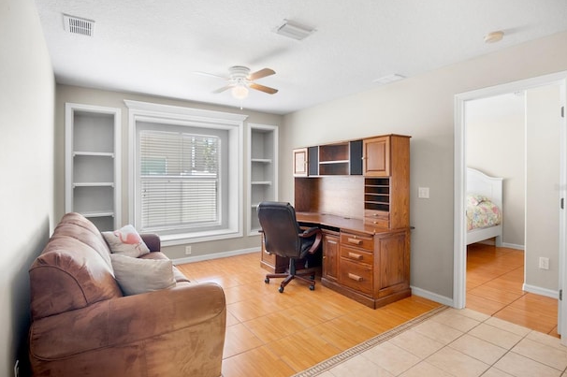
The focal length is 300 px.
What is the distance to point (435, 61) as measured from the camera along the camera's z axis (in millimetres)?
2966

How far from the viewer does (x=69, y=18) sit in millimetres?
2227

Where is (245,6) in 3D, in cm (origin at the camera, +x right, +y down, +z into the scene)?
(-26, -126, 205)

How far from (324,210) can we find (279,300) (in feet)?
5.86

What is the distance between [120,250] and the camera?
9.34 ft

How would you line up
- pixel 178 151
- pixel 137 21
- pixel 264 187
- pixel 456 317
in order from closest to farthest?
pixel 137 21
pixel 456 317
pixel 178 151
pixel 264 187

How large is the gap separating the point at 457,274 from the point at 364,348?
139 centimetres

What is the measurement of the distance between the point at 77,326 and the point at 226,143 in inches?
167

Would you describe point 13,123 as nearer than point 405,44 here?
Yes

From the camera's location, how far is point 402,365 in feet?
6.87

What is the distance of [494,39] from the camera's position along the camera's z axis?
2.41 meters

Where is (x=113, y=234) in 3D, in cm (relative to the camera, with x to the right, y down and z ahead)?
(-166, 45, 292)

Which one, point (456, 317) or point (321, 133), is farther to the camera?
point (321, 133)

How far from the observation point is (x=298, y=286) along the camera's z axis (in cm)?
364

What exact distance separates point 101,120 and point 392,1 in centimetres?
406

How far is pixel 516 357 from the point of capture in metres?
2.17

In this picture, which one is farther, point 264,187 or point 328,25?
point 264,187

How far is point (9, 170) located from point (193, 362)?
1.35 meters

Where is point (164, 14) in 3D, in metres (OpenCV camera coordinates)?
(-0.87, -1.27, 2.17)

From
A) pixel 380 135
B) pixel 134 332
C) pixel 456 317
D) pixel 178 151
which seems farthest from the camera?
pixel 178 151

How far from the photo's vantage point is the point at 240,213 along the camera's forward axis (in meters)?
5.18

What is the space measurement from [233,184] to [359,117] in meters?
2.43

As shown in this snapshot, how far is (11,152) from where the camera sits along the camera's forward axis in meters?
1.48
